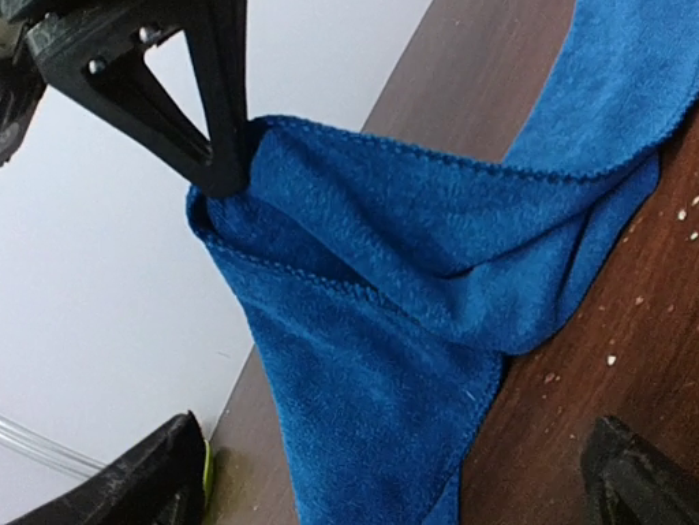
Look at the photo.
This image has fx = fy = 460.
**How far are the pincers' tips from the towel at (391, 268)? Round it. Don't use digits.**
Seven centimetres.

